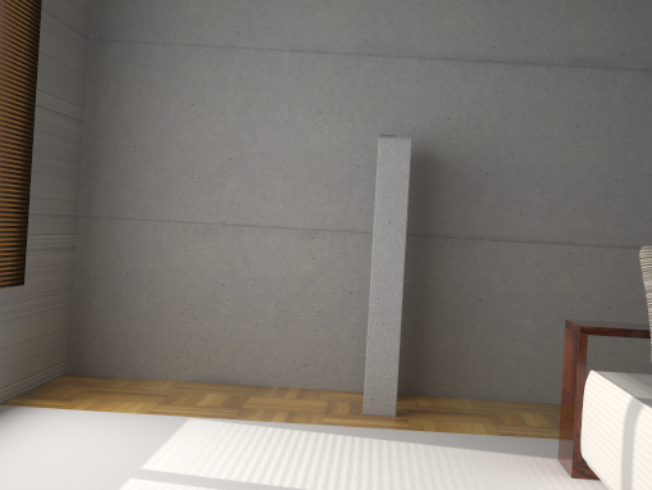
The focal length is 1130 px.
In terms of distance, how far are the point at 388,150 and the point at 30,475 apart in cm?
298

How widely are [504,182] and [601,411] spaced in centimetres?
307

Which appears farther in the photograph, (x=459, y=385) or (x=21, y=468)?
(x=459, y=385)

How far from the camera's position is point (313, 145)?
25.5 ft

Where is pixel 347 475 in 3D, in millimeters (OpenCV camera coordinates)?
(100, 1038, 5149)

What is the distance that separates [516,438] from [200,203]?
9.15 feet

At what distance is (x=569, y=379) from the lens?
5530mm

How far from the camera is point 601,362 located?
7.71 metres

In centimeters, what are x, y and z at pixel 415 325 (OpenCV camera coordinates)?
(62, 55, 776)

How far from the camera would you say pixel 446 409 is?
23.6ft

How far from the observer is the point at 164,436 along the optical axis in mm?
5819

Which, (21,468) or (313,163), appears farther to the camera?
(313,163)

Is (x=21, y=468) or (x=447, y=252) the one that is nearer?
(x=21, y=468)

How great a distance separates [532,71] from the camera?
770 centimetres

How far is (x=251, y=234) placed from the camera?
780 centimetres

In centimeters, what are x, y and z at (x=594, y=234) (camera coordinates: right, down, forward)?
(184, -8, 770)

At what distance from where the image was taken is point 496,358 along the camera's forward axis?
774 cm

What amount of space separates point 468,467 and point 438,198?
267 cm

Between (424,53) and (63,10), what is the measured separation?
2411 millimetres

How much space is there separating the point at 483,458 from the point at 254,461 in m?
1.18

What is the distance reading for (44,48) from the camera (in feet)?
22.5
